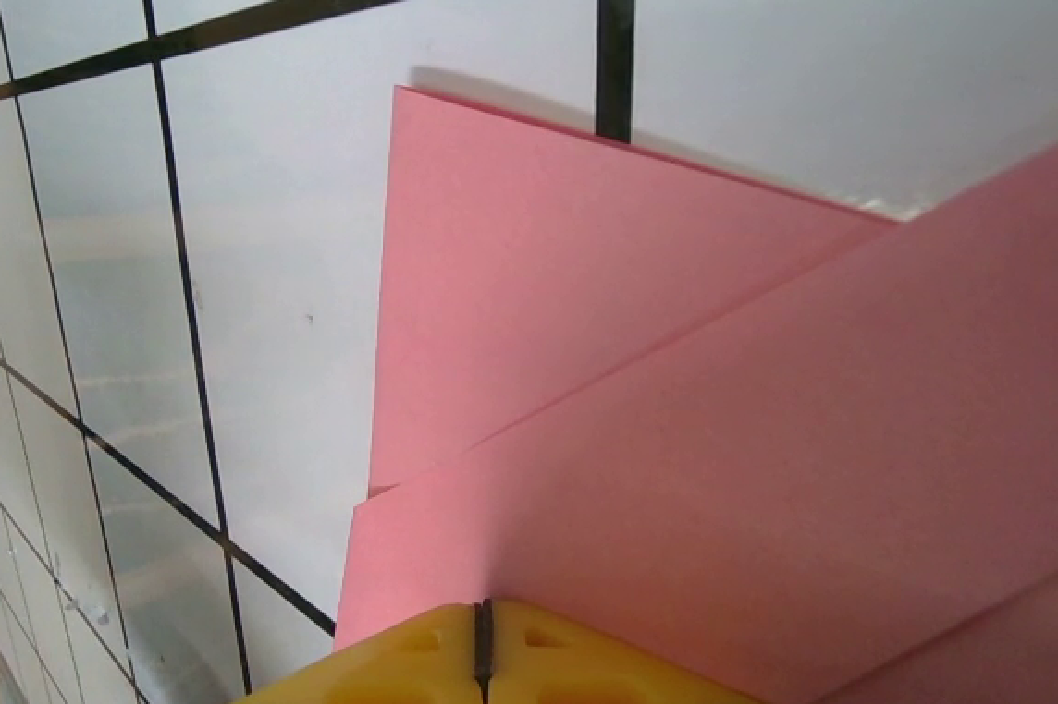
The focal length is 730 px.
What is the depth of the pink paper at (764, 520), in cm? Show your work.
Actual size ≈ 3.2 cm
Edge pixels: (674, 342), (845, 680)
Apparent size = √((845 - 674)² + (680 - 342)²) = 379 px
Distance from the camera = focal length · actual size / apparent size = 730 · 3.2 / 379 = 6.2 cm
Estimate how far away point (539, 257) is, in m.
0.07
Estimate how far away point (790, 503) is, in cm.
6.2
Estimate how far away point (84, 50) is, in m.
0.15
